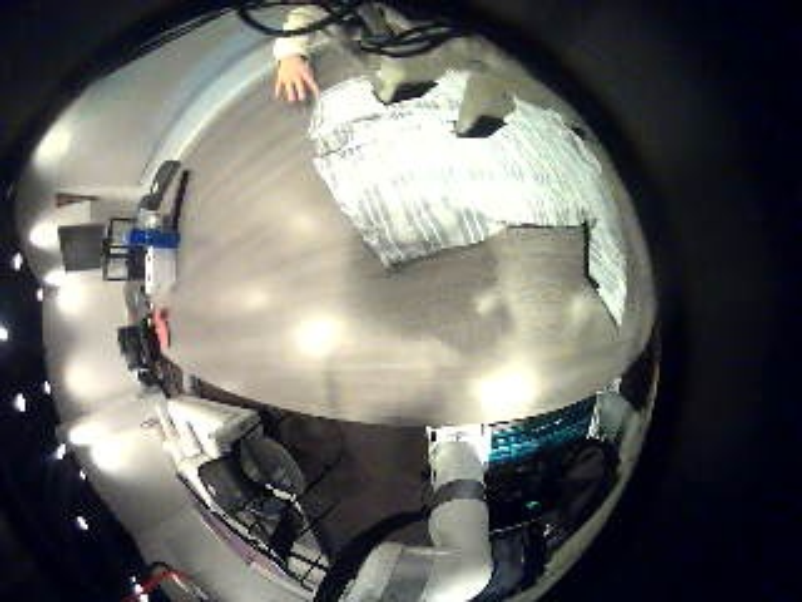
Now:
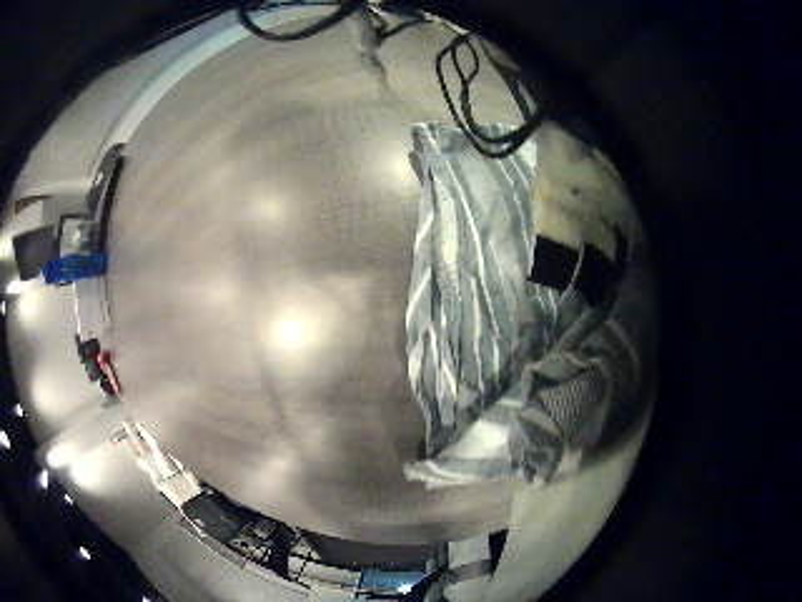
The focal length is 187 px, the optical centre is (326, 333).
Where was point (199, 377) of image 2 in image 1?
[247, 274]
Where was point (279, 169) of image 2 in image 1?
[291, 175]
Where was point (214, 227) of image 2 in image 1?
[265, 200]
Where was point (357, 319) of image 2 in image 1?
[316, 218]
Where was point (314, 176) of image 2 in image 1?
[302, 176]
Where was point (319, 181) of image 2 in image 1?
[304, 177]
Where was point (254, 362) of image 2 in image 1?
[277, 250]
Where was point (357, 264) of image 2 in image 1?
[315, 200]
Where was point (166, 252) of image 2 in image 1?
[238, 216]
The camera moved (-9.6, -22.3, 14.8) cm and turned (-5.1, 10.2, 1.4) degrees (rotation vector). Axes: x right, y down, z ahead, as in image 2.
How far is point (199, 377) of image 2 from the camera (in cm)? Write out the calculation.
Same point in image 1: (247, 274)
Lens distortion: too large to triangulate
Depth by eye ~ 20.6 cm
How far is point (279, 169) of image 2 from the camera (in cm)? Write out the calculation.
Same point in image 1: (291, 175)
Lens distortion: too large to triangulate
Depth by eye ~ 11.5 cm
